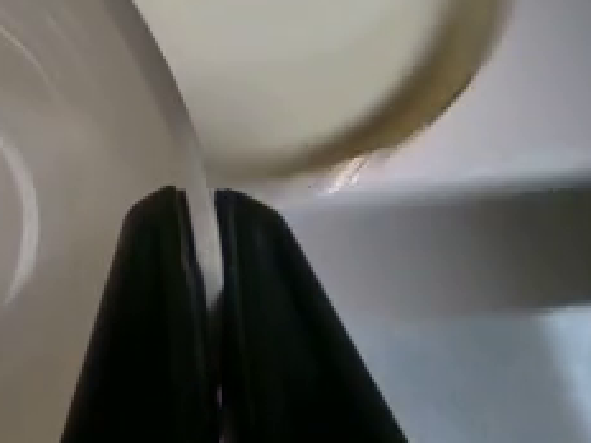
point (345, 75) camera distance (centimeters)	29.9
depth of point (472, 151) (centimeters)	28.8
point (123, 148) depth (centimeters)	14.1
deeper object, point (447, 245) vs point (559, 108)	point (447, 245)
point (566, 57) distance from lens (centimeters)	29.4
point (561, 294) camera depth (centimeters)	55.3
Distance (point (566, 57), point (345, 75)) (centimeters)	7.1
